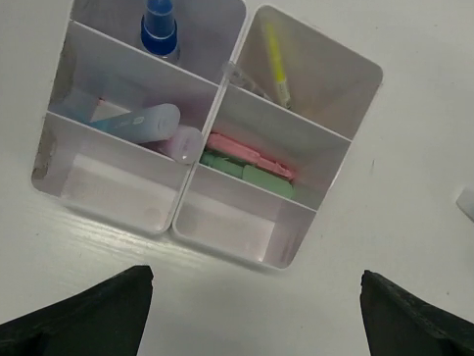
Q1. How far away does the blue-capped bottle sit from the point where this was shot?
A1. 227 mm

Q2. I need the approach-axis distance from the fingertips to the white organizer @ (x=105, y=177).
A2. 158 mm

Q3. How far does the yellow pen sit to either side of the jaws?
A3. 5 mm right

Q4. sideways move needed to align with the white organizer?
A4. 133 mm left

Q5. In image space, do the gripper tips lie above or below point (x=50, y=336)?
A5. above

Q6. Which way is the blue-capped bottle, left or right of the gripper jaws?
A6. left

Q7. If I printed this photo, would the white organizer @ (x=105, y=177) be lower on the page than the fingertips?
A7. no

